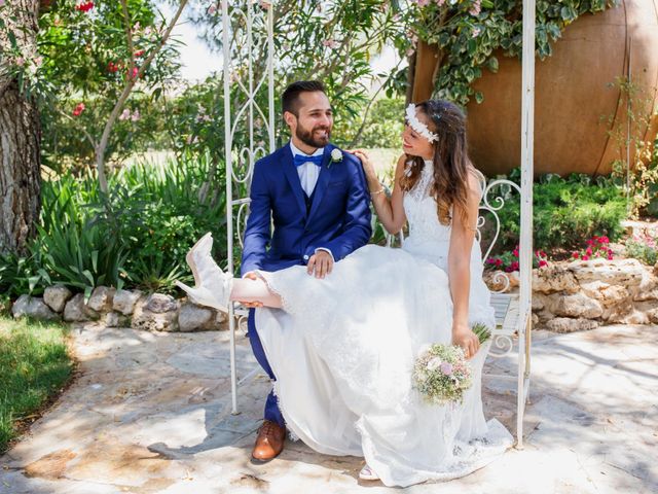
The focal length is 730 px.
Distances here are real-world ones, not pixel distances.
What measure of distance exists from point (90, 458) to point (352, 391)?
44.0 inches

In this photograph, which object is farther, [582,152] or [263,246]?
[582,152]

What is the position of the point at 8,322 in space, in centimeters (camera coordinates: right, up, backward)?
(-205, -48, -471)

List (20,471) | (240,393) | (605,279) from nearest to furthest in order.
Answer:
(20,471)
(240,393)
(605,279)

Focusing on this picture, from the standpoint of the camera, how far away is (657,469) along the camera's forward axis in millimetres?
2773

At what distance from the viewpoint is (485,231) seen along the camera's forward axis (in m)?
5.29

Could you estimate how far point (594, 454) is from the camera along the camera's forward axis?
9.53ft

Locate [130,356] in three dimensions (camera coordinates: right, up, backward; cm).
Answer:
(-116, -64, -429)

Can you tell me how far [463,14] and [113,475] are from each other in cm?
427

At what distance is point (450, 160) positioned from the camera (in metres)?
3.06

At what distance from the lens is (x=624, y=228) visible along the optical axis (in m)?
5.27

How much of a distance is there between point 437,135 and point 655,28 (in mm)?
3761

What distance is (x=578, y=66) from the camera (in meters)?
5.82

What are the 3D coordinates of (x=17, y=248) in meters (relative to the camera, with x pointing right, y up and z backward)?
(-2.25, -0.01, -5.30)

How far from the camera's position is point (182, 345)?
4492mm

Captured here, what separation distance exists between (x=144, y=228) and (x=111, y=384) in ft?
4.83

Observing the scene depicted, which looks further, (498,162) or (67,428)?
(498,162)

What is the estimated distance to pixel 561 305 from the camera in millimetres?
4645

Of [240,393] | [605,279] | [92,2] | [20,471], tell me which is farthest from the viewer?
[92,2]

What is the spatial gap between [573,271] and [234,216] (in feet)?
7.96

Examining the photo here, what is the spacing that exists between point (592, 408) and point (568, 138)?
3111mm

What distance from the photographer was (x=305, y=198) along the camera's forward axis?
3.35 metres
